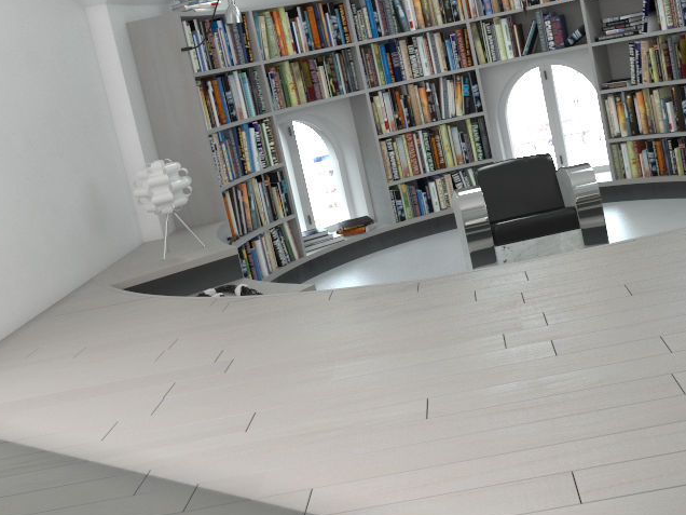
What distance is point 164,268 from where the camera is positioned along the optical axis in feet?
16.6

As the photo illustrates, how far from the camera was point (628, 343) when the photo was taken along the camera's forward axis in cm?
247

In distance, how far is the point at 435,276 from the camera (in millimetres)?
3604

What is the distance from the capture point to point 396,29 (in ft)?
24.8

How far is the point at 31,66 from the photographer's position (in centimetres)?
495

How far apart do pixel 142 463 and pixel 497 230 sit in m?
3.44

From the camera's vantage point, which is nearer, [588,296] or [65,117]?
[588,296]

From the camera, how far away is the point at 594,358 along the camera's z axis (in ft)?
7.93

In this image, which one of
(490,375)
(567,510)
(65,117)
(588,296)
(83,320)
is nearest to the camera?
(567,510)

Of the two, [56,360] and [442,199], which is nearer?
[56,360]

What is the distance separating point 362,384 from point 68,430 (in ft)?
2.85

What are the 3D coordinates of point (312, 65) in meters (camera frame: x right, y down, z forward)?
(-0.24, -1.48, 7.34)

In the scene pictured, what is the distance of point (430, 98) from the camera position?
25.2 feet

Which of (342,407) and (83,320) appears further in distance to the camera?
(83,320)

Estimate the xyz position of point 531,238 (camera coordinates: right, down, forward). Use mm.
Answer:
(1098, -111, 5528)

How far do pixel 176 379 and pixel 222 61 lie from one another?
13.0 feet

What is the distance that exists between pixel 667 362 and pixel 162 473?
124 cm

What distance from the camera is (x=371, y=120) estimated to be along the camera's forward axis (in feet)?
24.8

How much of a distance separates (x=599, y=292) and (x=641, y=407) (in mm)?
915

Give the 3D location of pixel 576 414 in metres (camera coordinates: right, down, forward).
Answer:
(0.52, 0.35, 2.13)

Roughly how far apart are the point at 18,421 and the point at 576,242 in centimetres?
346

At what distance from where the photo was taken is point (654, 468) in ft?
5.94

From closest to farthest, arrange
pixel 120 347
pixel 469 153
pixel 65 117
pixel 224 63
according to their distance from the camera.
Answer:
1. pixel 120 347
2. pixel 65 117
3. pixel 224 63
4. pixel 469 153
